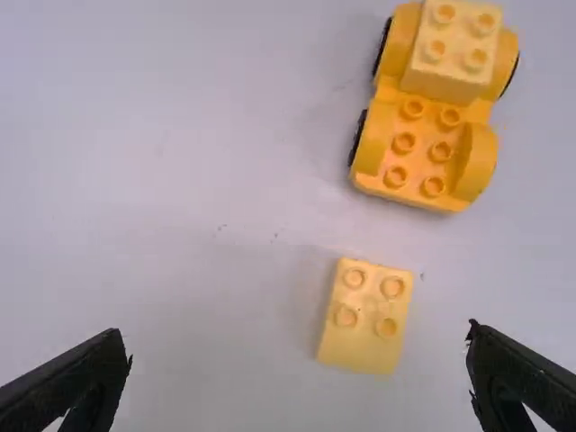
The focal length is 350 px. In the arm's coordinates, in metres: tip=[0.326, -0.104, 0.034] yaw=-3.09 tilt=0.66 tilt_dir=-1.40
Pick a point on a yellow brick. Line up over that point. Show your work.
Yellow brick: pixel (367, 315)
Where the gripper would land: (312, 323)
Offset right in the picture ≈ 0.023 m
Offset up in the picture ≈ 0.005 m
Picture right, in the arm's axes = (cos(yaw), sin(yaw)) = (cos(-3.09), sin(-3.09)) = (-0.999, -0.052)
Picture up, in the arm's axes = (-sin(yaw), cos(yaw)) = (0.052, -0.999)
Move = offset right × picture right + offset up × picture up = 0.023 × (-0.999, -0.052) + 0.005 × (0.052, -0.999) = (-0.023, -0.006) m
New position = tip + move = (0.326, -0.104) + (-0.023, -0.006) = (0.303, -0.110) m
Length of the move = √((-0.023)² + (-0.006)²) = 0.024 m
Lined up already (within 0.02 m)? 0.024 ≥ 0.02, so no
